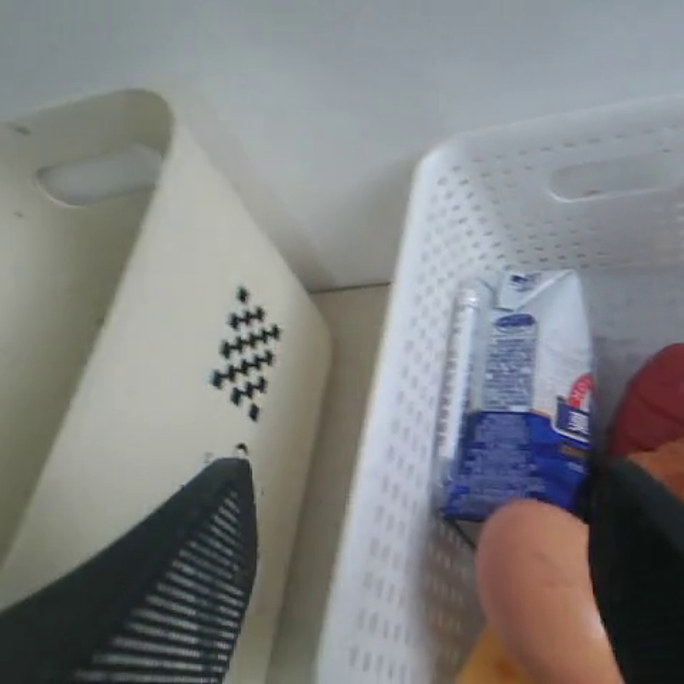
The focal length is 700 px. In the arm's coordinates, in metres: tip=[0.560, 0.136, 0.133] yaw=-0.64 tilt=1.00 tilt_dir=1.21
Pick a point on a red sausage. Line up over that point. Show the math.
Red sausage: pixel (659, 401)
Going straight down, the gripper lands at: (555, 613)
Error right in the picture ≈ 0.036 m
Error up in the picture ≈ 0.077 m
Picture right, in the arm's axes = (cos(yaw), sin(yaw)) = (cos(-0.64), sin(-0.64)) = (0.802, -0.597)
Picture up, in the arm's axes = (-sin(yaw), cos(yaw)) = (0.597, 0.802)
Move = error right × picture right + error up × picture up = 0.036 × (0.802, -0.597) + 0.077 × (0.597, 0.802) = (0.075, 0.040) m
Goal = tip + move = (0.560, 0.136) + (0.075, 0.040) = (0.635, 0.176) m
Distance to move = √(0.075² + 0.040²) = 0.085 m
Already lined up (within 0.02 m)? 0.085 ≥ 0.02, so no
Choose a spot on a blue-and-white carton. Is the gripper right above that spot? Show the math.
Blue-and-white carton: pixel (516, 413)
Going straight down, the gripper lands at: (555, 613)
Error right in the picture ≈ -0.011 m
Error up in the picture ≈ 0.069 m
Picture right, in the arm's axes = (cos(yaw), sin(yaw)) = (cos(-0.64), sin(-0.64)) = (0.802, -0.597)
Picture up, in the arm's axes = (-sin(yaw), cos(yaw)) = (0.597, 0.802)
Move = error right × picture right + error up × picture up = -0.011 × (0.802, -0.597) + 0.069 × (0.597, 0.802) = (0.032, 0.062) m
Goal = tip + move = (0.560, 0.136) + (0.032, 0.062) = (0.592, 0.198) m
Distance to move = √(0.032² + 0.062²) = 0.070 m
Lined up (within 0.02 m)? 0.070 ≥ 0.02, so no
